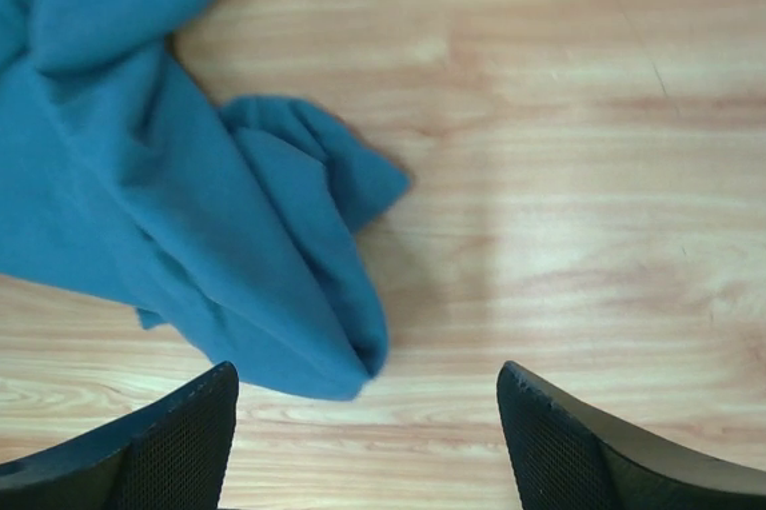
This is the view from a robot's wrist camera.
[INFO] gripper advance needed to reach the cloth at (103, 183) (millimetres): 117
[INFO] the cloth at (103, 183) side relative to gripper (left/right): left
